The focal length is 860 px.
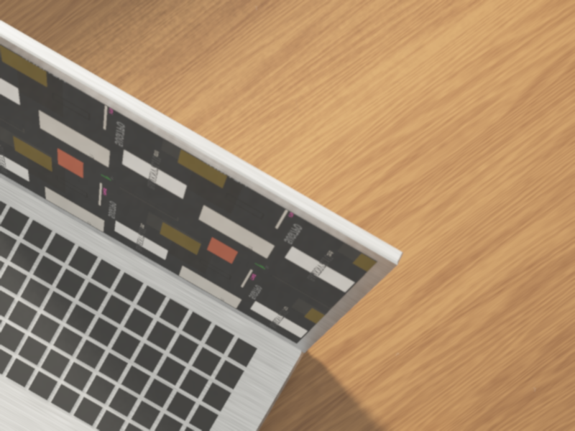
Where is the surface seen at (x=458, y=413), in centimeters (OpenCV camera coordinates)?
(12.6, 14.6, 63.2)

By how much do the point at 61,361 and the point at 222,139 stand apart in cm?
20.0

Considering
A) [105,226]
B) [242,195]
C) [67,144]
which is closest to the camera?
[242,195]

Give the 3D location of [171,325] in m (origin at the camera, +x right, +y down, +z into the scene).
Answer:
(-0.084, 0.080, 0.622)

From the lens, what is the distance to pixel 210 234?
1.712ft

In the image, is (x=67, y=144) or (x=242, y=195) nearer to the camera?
(x=242, y=195)

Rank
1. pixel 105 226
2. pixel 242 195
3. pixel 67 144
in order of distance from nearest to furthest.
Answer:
pixel 242 195, pixel 67 144, pixel 105 226

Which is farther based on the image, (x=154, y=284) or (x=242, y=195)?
(x=154, y=284)

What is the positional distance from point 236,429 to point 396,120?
253 millimetres

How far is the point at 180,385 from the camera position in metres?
0.625

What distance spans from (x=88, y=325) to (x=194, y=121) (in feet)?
0.546

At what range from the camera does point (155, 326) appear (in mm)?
621

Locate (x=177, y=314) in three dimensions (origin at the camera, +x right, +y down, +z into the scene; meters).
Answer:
(-0.079, 0.072, 0.620)

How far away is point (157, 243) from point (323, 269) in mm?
142

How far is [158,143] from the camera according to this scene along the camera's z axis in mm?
454

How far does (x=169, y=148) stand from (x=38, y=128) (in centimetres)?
10.6

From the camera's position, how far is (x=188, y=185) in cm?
48.0

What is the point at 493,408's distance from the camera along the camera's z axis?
0.631m

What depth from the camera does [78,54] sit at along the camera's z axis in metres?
0.623

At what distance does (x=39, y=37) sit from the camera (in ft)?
2.045

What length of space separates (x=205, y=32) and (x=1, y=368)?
0.942 ft

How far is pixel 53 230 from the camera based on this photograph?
0.620 meters
